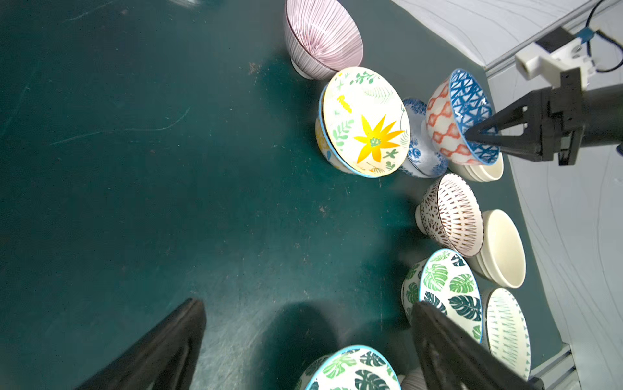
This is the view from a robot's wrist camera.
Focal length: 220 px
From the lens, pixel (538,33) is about 57.7 centimetres away.
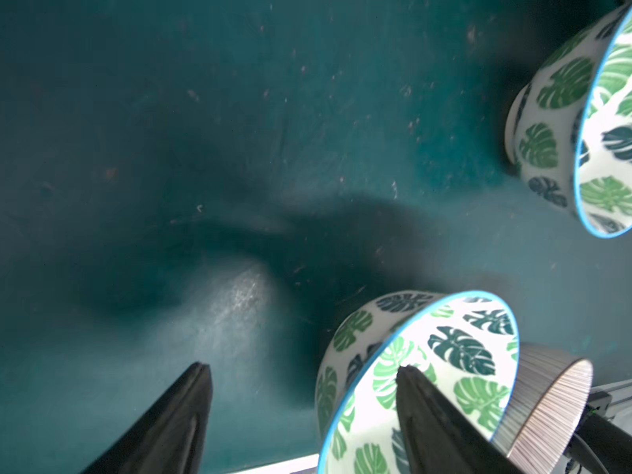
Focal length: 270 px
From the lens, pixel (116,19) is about 8.4 centimetres away.
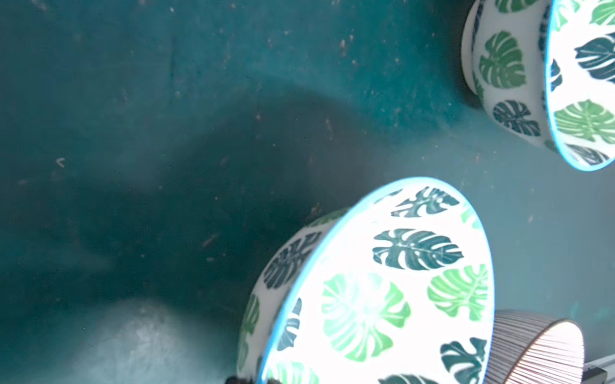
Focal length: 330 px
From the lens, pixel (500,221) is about 24.3 centimetres away.
